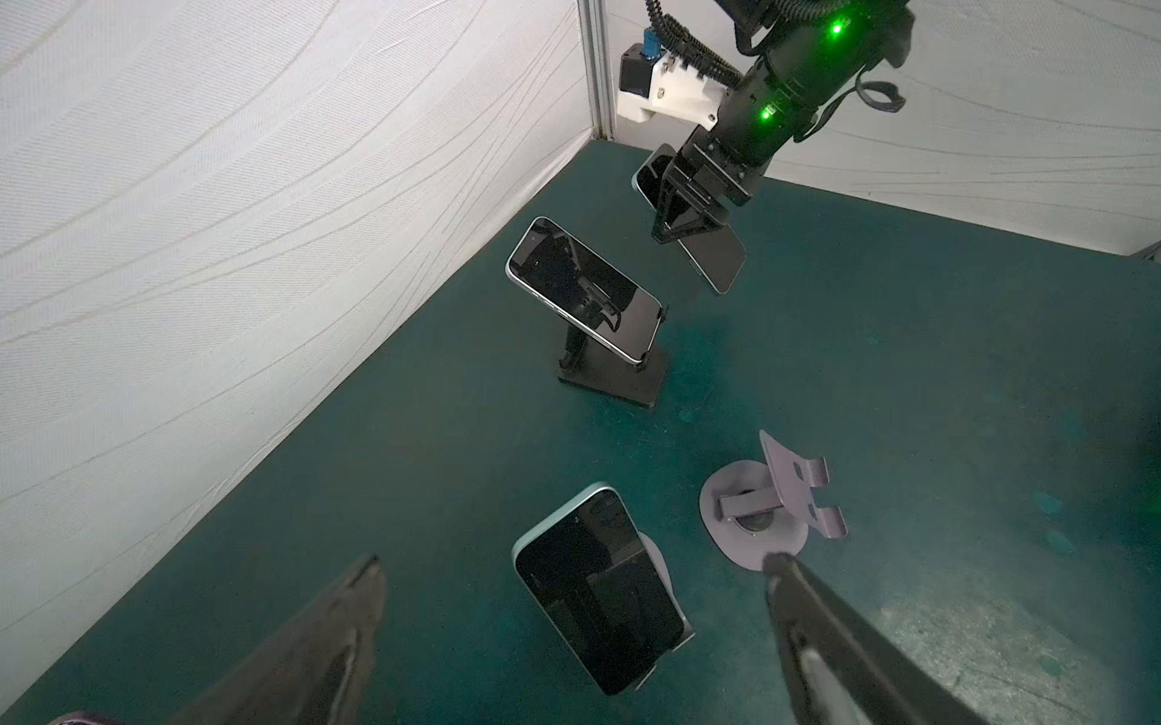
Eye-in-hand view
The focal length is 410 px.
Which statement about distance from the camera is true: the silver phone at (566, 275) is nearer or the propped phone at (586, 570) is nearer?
the propped phone is nearer
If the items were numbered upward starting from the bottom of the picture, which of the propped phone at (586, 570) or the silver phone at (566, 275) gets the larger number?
the silver phone
